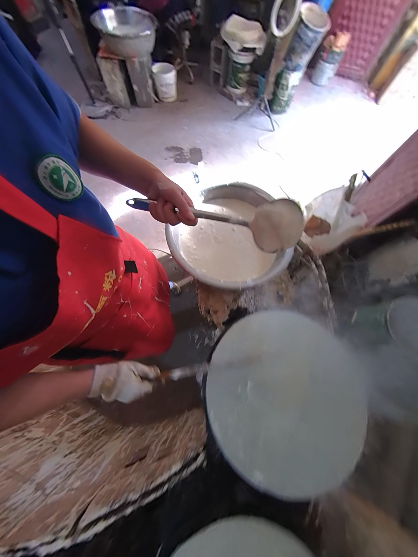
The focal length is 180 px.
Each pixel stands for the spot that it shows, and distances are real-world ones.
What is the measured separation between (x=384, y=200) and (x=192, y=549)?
1.929 metres

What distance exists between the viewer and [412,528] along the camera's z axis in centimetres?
67.4

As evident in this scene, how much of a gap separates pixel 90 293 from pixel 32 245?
0.308 feet

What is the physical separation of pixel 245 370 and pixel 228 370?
40 mm

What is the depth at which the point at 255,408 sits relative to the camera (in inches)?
16.43

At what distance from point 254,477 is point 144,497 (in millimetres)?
275

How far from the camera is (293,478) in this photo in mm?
378

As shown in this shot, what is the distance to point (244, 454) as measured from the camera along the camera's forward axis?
39.5 cm

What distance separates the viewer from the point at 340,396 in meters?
0.454

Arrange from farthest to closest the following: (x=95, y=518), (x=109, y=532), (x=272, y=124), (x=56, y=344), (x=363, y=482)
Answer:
(x=272, y=124) → (x=363, y=482) → (x=109, y=532) → (x=95, y=518) → (x=56, y=344)

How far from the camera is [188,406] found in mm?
1089

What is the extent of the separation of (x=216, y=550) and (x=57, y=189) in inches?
26.97

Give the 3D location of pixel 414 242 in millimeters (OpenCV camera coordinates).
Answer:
(1242, -220, 1070)

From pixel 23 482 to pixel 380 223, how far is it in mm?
2123

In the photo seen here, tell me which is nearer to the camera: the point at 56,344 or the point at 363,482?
the point at 56,344

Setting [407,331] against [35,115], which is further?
[407,331]

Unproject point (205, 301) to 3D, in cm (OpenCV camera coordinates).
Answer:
(-1.6, 10.2, 77.3)

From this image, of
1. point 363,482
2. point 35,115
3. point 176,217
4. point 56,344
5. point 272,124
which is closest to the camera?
point 35,115

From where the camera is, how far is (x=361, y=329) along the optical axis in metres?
1.055

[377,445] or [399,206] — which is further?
[399,206]

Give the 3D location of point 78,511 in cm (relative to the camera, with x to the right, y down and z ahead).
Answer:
(-33.5, 60.0, 45.5)

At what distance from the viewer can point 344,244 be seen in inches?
57.33

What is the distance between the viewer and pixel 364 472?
0.847 meters
